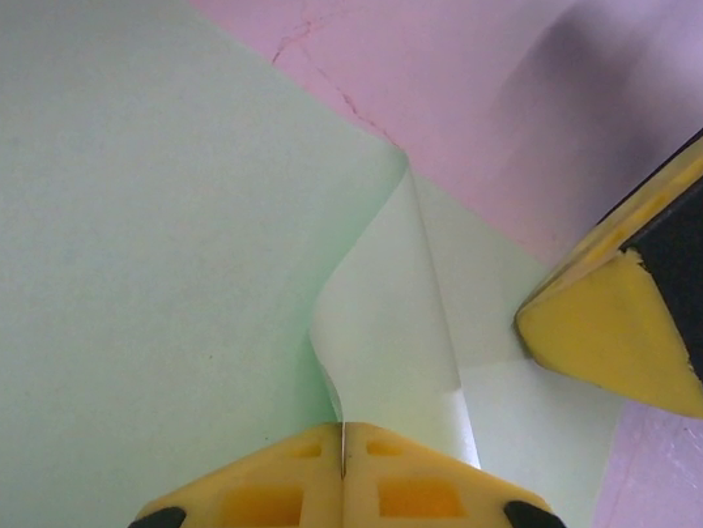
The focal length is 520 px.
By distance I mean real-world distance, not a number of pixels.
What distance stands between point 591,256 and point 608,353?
0.021 meters

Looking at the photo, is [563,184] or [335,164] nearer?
[335,164]

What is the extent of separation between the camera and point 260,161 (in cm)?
10.7

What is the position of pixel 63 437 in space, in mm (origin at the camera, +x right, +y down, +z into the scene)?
(-49, 29, 85)

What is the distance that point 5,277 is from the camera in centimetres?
8.4

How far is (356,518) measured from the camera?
6.1 centimetres

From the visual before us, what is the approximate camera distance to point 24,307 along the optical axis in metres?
0.085

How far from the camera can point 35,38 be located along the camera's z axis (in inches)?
3.59

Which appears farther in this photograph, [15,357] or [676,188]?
[676,188]

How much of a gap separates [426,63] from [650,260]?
0.233 feet

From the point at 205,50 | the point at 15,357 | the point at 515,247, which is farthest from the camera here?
the point at 515,247

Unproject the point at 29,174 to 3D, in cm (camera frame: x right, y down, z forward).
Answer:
(-5.7, -1.6, 8.8)

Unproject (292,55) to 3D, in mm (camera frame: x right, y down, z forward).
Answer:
(-13, -46, 113)

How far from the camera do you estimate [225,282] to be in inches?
3.94

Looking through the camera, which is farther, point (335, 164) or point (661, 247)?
point (335, 164)

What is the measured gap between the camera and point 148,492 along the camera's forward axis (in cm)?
8.9

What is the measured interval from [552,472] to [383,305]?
62mm

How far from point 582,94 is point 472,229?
0.062m

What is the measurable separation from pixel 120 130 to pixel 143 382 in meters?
0.047

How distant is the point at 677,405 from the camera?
0.097 meters

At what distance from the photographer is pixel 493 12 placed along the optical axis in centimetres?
14.2

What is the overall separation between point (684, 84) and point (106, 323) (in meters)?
0.193

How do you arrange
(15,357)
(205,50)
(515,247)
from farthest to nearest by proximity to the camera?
1. (515,247)
2. (205,50)
3. (15,357)
